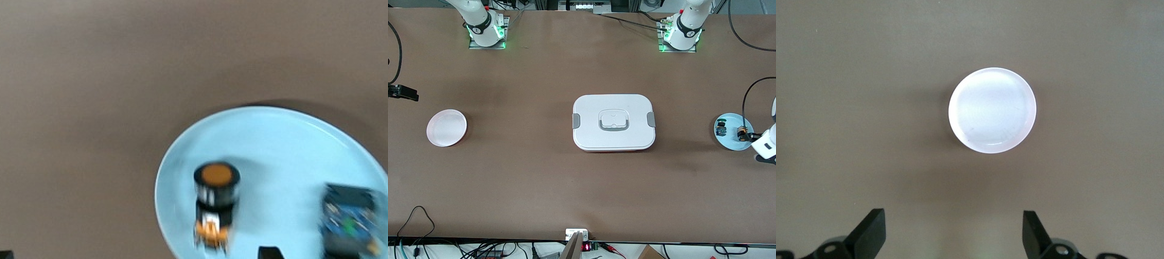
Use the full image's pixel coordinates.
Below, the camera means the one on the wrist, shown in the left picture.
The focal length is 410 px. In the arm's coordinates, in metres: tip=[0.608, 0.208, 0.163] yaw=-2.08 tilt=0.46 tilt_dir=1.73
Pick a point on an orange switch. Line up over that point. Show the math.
Orange switch: at (215, 203)
Going straight down, the gripper lands at: (230, 112)
Offset right in the picture ≈ -0.002 m
Offset up in the picture ≈ -0.061 m
Picture right, in the arm's axes = (cos(yaw), sin(yaw)) = (cos(-2.08), sin(-2.08)) = (-0.487, -0.873)
Picture up, in the arm's axes = (-sin(yaw), cos(yaw)) = (0.873, -0.487)
Move = offset right · picture right + offset up · picture up = -0.002 · (-0.487, -0.873) + (-0.061) · (0.873, -0.487) = (-0.052, 0.031) m
Goal = tip + move = (0.608, 0.208) + (-0.052, 0.031) = (0.556, 0.239) m
Length of the move = √((-0.052)² + 0.031²) = 0.061 m
Lined up before moving (within 0.02 m)? 0.061 ≥ 0.02, so no
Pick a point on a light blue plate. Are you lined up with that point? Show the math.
Light blue plate: at (279, 151)
Going straight down, the gripper lands at: (230, 112)
Offset right in the picture ≈ 0.036 m
Offset up in the picture ≈ -0.030 m
Picture right, in the arm's axes = (cos(yaw), sin(yaw)) = (cos(-2.08), sin(-2.08)) = (-0.487, -0.873)
Picture up, in the arm's axes = (-sin(yaw), cos(yaw)) = (0.873, -0.487)
Move = offset right · picture right + offset up · picture up = 0.036 · (-0.487, -0.873) + (-0.030) · (0.873, -0.487) = (-0.044, -0.017) m
Goal = tip + move = (0.608, 0.208) + (-0.044, -0.017) = (0.564, 0.191) m
Length of the move = √((-0.044)² + (-0.017)²) = 0.047 m
Lined up (within 0.02 m)? 0.047 ≥ 0.02, so no
